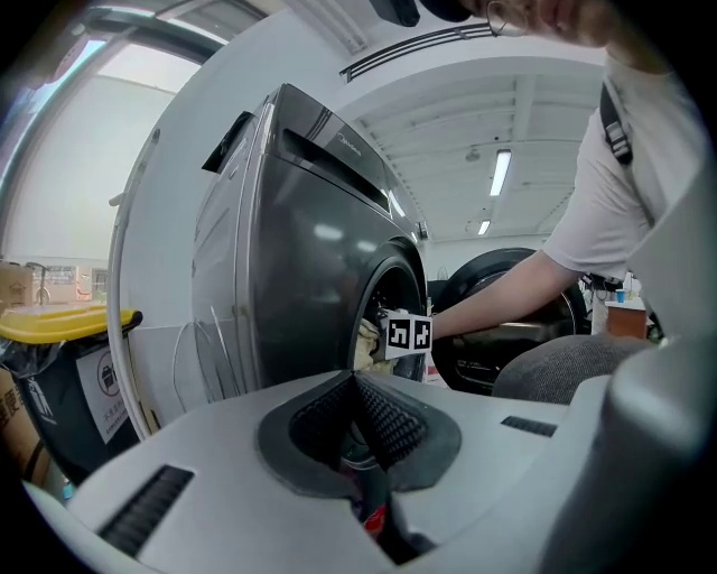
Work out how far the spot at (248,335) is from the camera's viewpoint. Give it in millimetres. Roughly 105 mm from the viewpoint.
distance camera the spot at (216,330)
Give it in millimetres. The spot at (216,330) sits about 157 mm away.
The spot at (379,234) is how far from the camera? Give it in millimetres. Roughly 234 mm.
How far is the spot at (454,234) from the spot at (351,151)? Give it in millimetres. Estimated: 4583 mm.
